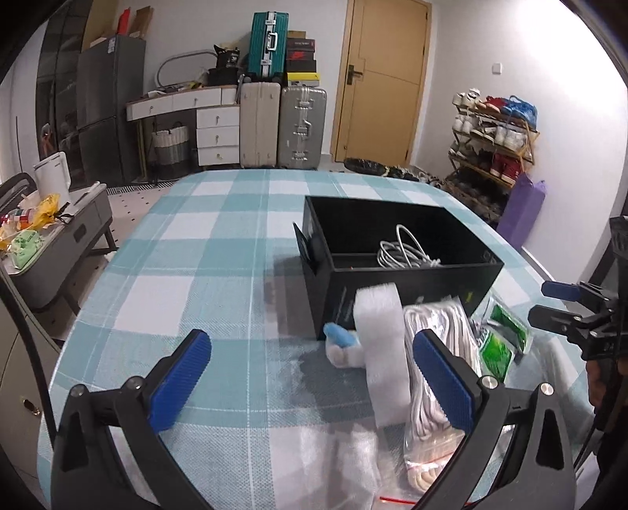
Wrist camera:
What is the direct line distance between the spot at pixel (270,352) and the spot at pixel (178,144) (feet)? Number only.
6.6
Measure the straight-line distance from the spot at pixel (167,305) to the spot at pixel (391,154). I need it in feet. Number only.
8.8
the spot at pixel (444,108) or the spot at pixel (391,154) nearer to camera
spot at pixel (444,108)
